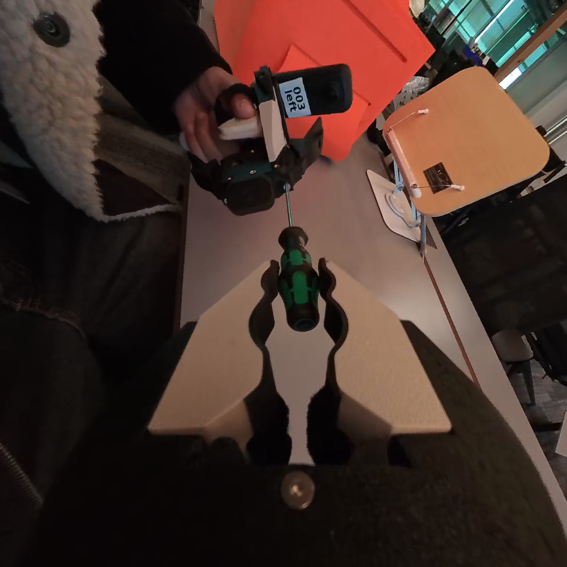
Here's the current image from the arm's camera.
(1) how far away is the surface at [322, 407] from the camera in this shot
[1] 14.2 cm
[2] 21.7 cm
[3] 33.3 cm
Solution: 3
(2) Which one is more distant from the lens: the surface at [466, 56] or the surface at [18, 51]?
[1] the surface at [466, 56]
[2] the surface at [18, 51]
Solution: 1
(3) Can you tell if the surface at [3, 112] is more than 40 cm away from the camera?
[1] No
[2] Yes
Solution: 1
(4) How far back from the lens is the surface at [166, 182]?
[1] 133.3 cm
[2] 218.4 cm
Solution: 1
(5) If you measured from the camera, would the surface at [331, 18] or the surface at [325, 431] be closer?
[1] the surface at [331, 18]
[2] the surface at [325, 431]
Solution: 2
(6) If I drew a straight line from the surface at [466, 56] to the surface at [331, 18], how long would it be?
[1] 337.9 cm
[2] 528.1 cm
[3] 825.2 cm
[4] 216.2 cm
Solution: 2
